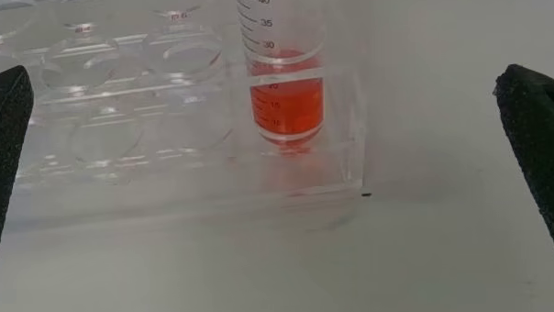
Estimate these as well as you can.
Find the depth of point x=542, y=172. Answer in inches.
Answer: 4.1 inches.
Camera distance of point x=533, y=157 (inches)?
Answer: 4.2 inches.
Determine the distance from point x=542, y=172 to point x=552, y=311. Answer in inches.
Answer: 5.6 inches.
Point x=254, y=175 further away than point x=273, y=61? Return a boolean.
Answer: True
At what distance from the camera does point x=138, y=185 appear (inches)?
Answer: 10.5 inches.
